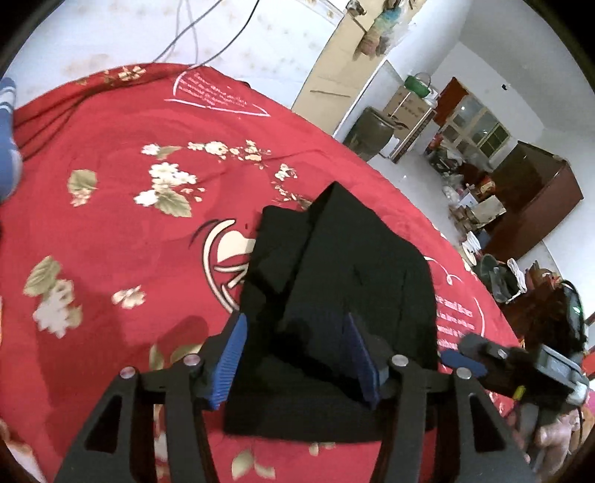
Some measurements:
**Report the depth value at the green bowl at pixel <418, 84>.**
181.2 centimeters

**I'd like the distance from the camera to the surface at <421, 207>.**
211.6 centimeters

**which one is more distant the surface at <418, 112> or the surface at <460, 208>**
the surface at <460, 208>

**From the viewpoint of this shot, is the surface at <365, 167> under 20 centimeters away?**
nope

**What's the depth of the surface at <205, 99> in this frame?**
31.4 centimeters

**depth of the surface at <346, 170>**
36.5 centimeters

